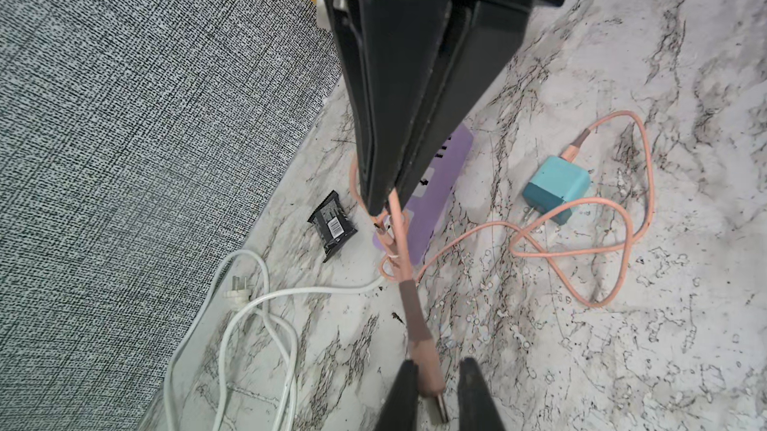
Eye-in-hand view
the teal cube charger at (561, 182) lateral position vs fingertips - Right: 11.0 cm
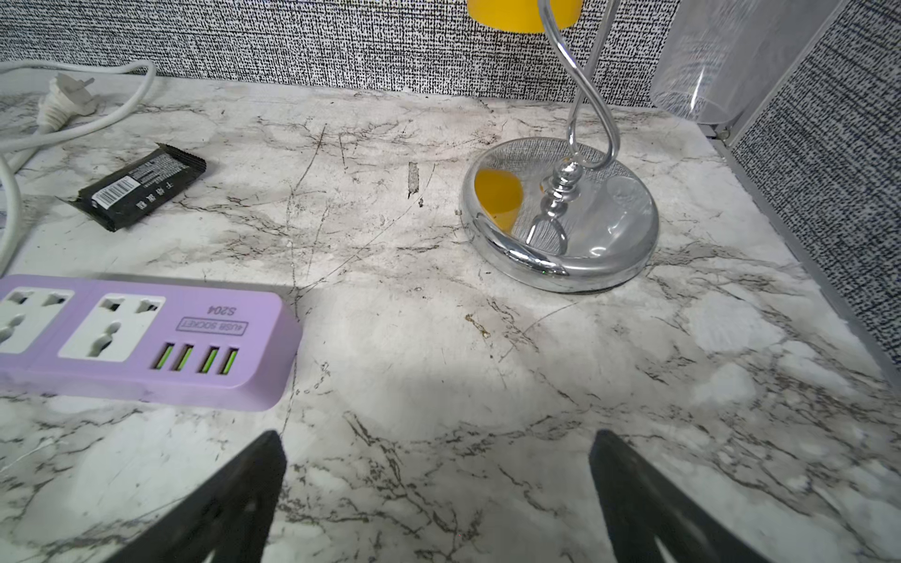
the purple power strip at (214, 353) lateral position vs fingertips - Left: 10.8 cm
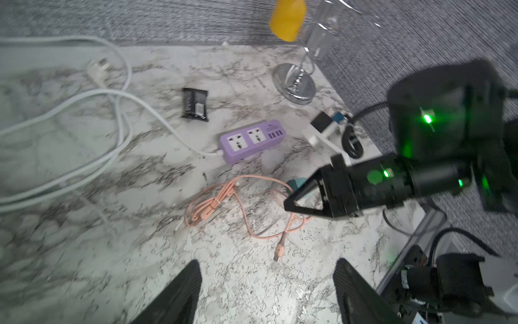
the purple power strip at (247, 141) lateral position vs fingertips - Left: 3.7 cm
